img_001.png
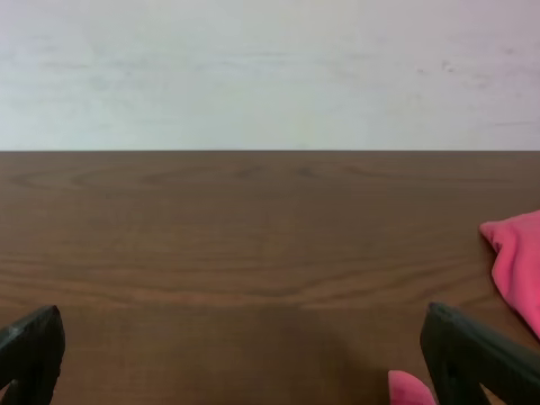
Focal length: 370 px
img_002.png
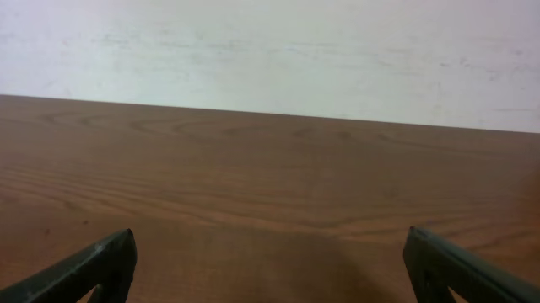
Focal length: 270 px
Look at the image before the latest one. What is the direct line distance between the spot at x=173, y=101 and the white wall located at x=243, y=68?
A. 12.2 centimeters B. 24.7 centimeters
A. 12.2 centimeters
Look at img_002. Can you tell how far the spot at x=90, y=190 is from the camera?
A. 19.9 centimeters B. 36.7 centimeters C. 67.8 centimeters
B. 36.7 centimeters
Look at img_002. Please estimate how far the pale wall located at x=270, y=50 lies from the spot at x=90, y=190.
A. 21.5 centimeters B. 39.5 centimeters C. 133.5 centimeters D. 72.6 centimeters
B. 39.5 centimeters
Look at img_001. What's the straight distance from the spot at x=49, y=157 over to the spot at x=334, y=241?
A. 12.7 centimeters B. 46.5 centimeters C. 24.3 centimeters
B. 46.5 centimeters
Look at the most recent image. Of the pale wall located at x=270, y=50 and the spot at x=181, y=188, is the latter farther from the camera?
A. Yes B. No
B. No
